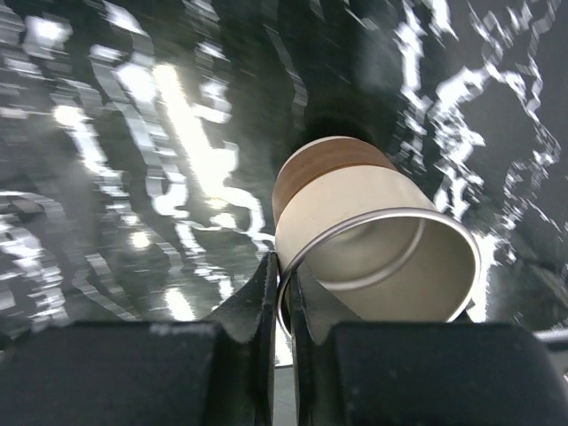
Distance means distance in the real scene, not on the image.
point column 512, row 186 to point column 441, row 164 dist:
1.9 in
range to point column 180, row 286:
10.6 in
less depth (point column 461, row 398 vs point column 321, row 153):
point column 461, row 398
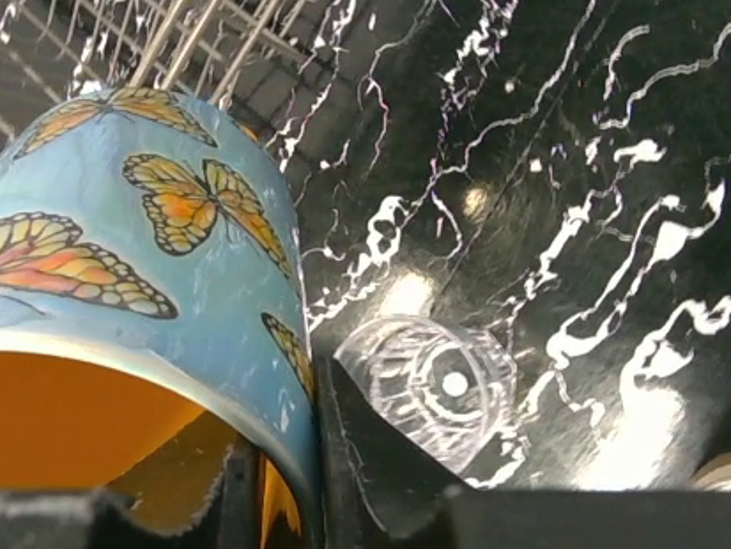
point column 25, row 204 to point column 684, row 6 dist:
14.3 in
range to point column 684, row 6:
14.6 in
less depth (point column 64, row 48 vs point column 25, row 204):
point column 25, row 204
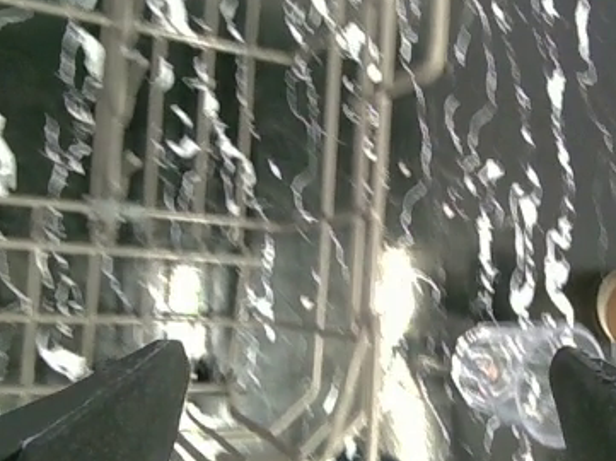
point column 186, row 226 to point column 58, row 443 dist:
14.1 in
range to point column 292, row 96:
18.7 in
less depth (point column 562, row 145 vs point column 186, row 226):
point column 186, row 226
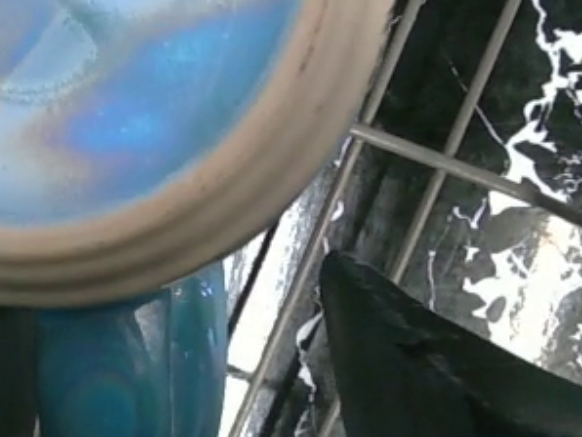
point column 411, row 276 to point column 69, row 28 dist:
7.7 in
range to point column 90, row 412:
4.4 in
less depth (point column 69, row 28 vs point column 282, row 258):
point column 69, row 28
